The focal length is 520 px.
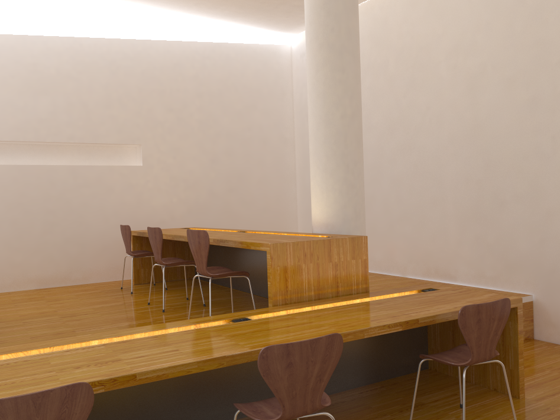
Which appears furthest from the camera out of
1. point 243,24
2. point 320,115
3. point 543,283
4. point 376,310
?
point 243,24

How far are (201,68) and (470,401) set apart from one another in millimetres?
5245

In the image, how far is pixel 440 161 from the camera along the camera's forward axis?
527 centimetres

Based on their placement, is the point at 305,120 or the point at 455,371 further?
the point at 305,120

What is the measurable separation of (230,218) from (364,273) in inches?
147

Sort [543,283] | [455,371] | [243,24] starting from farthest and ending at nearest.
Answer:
[243,24] > [543,283] > [455,371]

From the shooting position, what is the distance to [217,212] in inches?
274

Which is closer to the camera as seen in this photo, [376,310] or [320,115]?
[376,310]

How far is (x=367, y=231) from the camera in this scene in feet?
20.6

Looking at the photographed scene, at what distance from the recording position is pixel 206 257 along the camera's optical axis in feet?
11.5

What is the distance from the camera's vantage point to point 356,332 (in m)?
2.50

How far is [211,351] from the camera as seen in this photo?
222 centimetres

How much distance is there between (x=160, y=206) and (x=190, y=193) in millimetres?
433

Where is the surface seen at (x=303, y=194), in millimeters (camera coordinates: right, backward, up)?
(327, -7447, 213)

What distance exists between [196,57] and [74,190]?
2305 mm

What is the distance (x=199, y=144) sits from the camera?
22.4 ft

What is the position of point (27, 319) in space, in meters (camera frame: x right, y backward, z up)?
(-2.01, -4.16, -0.87)

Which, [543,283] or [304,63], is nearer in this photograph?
[543,283]

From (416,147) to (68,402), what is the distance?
4.65 metres

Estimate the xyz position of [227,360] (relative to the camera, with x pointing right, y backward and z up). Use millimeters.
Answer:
(-215, -2156, -621)

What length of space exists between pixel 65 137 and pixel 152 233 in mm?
2338

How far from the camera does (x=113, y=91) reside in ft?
20.6

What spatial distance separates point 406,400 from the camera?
10.4 ft
